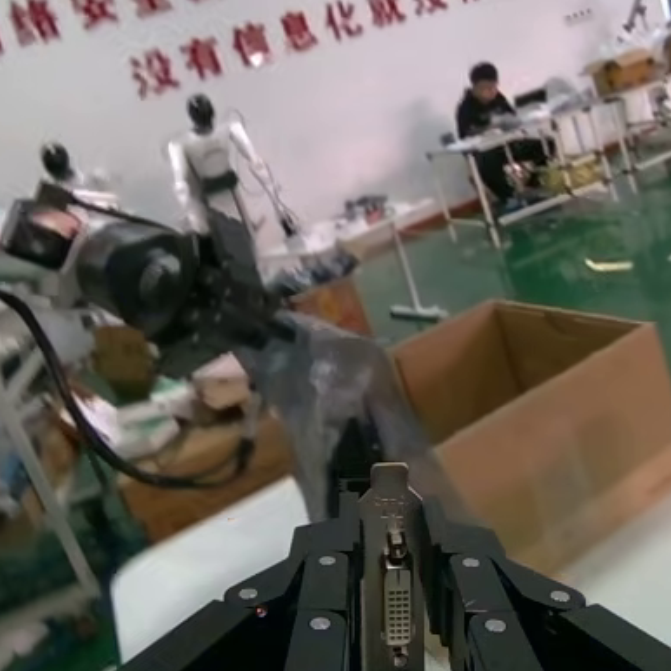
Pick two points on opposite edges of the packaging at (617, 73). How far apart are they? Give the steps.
Physical span ~ 39.9 cm
Opposite edges: (595, 81), (654, 61)
Span in pixels = sqrt((654 - 595)**2 + (81 - 61)**2) = 62 px
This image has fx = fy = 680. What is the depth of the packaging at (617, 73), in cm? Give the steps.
Distance from the camera = focal length * physical span / span in pixels = 680 * 39.9 / 62 = 437.6 cm
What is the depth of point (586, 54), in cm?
550.2
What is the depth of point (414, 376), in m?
0.789
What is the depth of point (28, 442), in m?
1.771
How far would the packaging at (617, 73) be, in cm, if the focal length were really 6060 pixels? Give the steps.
Distance from the camera = focal length * physical span / span in pixels = 6060 * 39.9 / 62 = 3899.9 cm
